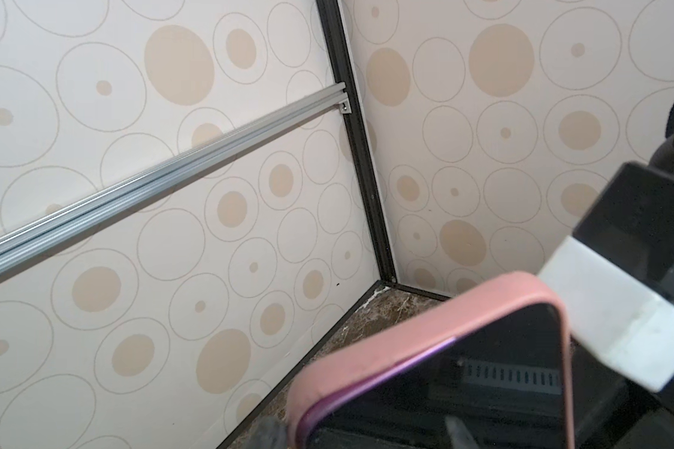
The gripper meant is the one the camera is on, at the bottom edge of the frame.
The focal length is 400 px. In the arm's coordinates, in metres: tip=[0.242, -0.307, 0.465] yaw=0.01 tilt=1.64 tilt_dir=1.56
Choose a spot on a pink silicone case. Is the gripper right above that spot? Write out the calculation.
Pink silicone case: at (337, 378)
Where the gripper would land: (355, 442)
Error right in the image ≈ 0.000 m
Error up in the image ≈ 0.002 m
Image right, in the arm's axes = (cos(yaw), sin(yaw)) = (cos(0.01), sin(0.01)) = (1.000, 0.010)
Image up, in the arm's axes = (-sin(yaw), cos(yaw)) = (-0.010, 1.000)
Move = error right × image right + error up × image up = 0.000 × (1.000, 0.010) + 0.002 × (-0.010, 1.000) = (0.000, 0.002) m
New position = tip + move = (0.242, -0.307) + (0.000, 0.002) = (0.242, -0.305) m
Distance to move = √(0.000² + 0.002²) = 0.002 m
Lined up (within 0.02 m)? 0.002 < 0.02, so yes
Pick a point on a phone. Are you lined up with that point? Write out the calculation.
Phone: at (477, 361)
Where the gripper would land: (355, 442)
Error right in the image ≈ 0.032 m
Error up in the image ≈ 0.008 m
Image right, in the arm's axes = (cos(yaw), sin(yaw)) = (cos(0.01), sin(0.01)) = (1.000, 0.010)
Image up, in the arm's axes = (-sin(yaw), cos(yaw)) = (-0.010, 1.000)
Move = error right × image right + error up × image up = 0.032 × (1.000, 0.010) + 0.008 × (-0.010, 1.000) = (0.032, 0.008) m
New position = tip + move = (0.242, -0.307) + (0.032, 0.008) = (0.274, -0.299) m
Distance to move = √(0.032² + 0.008²) = 0.033 m
Lined up (within 0.02 m)? 0.033 ≥ 0.02, so no
